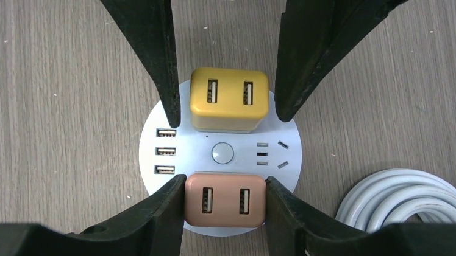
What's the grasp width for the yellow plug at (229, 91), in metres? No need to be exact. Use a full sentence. The true width of the yellow plug at (229, 91) is 0.04 metres.
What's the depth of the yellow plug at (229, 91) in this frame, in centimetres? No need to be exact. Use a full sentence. The z-distance from the camera to the yellow plug at (229, 91) is 13 centimetres.
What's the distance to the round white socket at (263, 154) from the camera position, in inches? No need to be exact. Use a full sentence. The round white socket at (263, 154) appears at a camera distance of 7 inches.
